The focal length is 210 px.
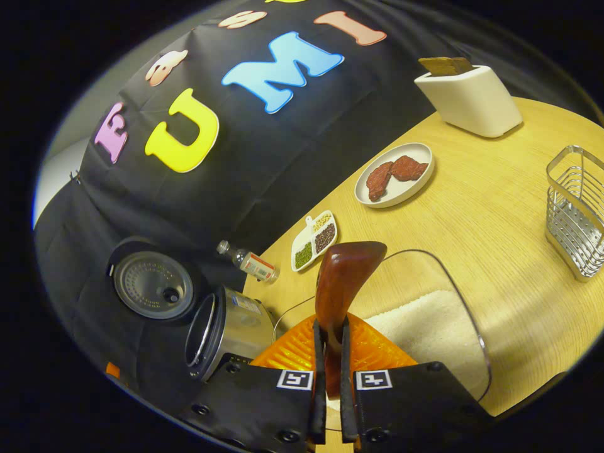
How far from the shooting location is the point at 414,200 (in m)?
0.340

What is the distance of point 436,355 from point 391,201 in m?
0.317

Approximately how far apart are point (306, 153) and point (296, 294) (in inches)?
21.12

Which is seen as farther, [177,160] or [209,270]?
[209,270]

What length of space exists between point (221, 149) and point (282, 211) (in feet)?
1.214

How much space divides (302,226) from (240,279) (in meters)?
0.503

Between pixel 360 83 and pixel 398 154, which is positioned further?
pixel 360 83

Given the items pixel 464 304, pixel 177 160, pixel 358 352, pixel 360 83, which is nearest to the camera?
pixel 358 352

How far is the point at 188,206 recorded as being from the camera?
2.474 feet

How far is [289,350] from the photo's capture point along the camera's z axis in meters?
0.088

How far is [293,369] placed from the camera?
71 mm

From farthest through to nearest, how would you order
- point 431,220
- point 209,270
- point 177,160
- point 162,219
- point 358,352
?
point 209,270 → point 162,219 → point 177,160 → point 431,220 → point 358,352

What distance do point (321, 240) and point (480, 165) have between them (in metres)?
0.405

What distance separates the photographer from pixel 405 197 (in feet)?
1.141

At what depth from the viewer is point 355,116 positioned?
0.617 meters

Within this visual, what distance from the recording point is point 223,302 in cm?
31.6

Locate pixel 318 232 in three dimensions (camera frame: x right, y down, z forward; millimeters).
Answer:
(43, 18, 539)

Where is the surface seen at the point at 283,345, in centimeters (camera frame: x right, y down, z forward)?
(-1.3, 7.3, 9.3)

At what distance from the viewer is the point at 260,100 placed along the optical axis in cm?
59.1

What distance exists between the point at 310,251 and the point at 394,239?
9.23 inches

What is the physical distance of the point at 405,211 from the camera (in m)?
0.343

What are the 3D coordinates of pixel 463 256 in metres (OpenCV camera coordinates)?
(0.207, 0.044, 0.198)

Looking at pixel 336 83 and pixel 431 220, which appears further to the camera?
pixel 336 83
